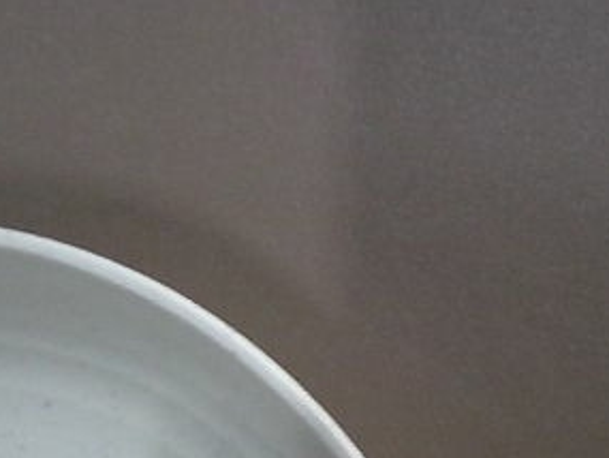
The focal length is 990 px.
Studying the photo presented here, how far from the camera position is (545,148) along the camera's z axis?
177 millimetres

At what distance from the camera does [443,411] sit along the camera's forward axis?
0.18m

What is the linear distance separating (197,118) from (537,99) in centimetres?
6.3

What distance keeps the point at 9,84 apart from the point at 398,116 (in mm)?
76

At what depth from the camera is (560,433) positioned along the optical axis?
17.1cm

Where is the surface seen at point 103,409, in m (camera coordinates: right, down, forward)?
(-0.036, 0.032, 0.179)

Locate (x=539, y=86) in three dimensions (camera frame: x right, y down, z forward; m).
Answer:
(0.042, -0.026, 0.179)

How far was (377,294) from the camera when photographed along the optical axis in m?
0.18

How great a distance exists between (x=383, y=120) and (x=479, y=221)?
0.03 m

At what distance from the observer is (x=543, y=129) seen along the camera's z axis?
17.8 cm

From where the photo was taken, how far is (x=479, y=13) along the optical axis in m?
0.18

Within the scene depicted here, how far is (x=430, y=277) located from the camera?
17.9 cm

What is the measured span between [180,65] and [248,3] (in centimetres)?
1.7

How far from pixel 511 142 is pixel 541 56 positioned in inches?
0.64

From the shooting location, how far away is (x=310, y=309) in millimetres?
184

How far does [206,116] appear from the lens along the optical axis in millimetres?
192

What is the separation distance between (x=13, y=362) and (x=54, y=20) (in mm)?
67

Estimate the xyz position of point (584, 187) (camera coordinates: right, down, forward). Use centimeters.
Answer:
(5.0, -0.8, 17.5)
